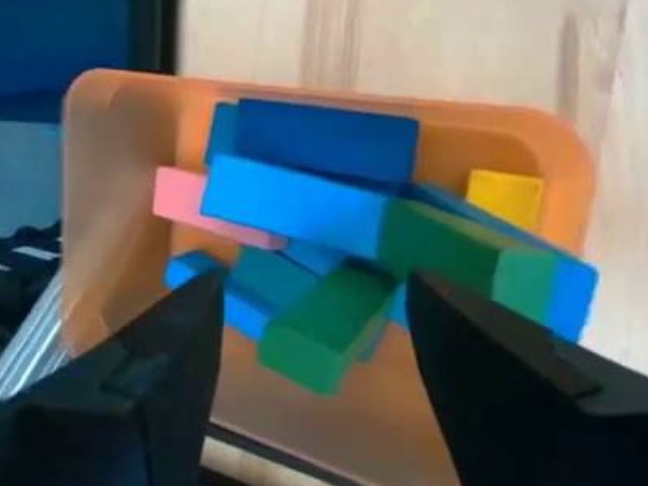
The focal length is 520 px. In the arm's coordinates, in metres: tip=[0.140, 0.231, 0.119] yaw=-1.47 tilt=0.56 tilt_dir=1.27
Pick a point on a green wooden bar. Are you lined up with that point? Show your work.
Green wooden bar: at (324, 327)
Spot straight below the gripper: (403, 240)
Offset right in the image: about -0.016 m
Offset up in the image: about -0.023 m
Image right, in the arm's axes = (cos(yaw), sin(yaw)) = (cos(-1.47), sin(-1.47)) = (0.101, -0.995)
Image up, in the arm's axes = (-sin(yaw), cos(yaw)) = (0.995, 0.101)
Move = offset right * image right + offset up * image up = -0.016 * (0.101, -0.995) + (-0.023) * (0.995, 0.101) = (-0.025, 0.014) m
New position = tip + move = (0.140, 0.231) + (-0.025, 0.014) = (0.115, 0.245) m
Length of the move = sqrt((-0.025)^2 + 0.014^2) = 0.029 m
Lined up (within 0.02 m)? 0.029 >= 0.02, so no
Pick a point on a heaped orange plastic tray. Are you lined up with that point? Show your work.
Heaped orange plastic tray: at (106, 126)
Spot straight below the gripper: (403, 240)
Offset right in the image: about -0.126 m
Offset up in the image: about 0.035 m
Image right, in the arm's axes = (cos(yaw), sin(yaw)) = (cos(-1.47), sin(-1.47)) = (0.101, -0.995)
Image up, in the arm's axes = (-sin(yaw), cos(yaw)) = (0.995, 0.101)
Move = offset right * image right + offset up * image up = -0.126 * (0.101, -0.995) + 0.035 * (0.995, 0.101) = (0.022, 0.129) m
New position = tip + move = (0.140, 0.231) + (0.022, 0.129) = (0.162, 0.360) m
Length of the move = sqrt(0.022^2 + 0.129^2) = 0.131 m
Lined up (within 0.02 m)? 0.131 >= 0.02, so no
